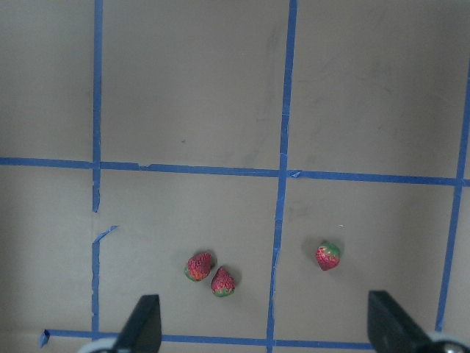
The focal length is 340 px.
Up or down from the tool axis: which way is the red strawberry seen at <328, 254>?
down
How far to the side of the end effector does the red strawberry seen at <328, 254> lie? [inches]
4.1 right
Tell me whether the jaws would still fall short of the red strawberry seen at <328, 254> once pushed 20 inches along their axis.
No
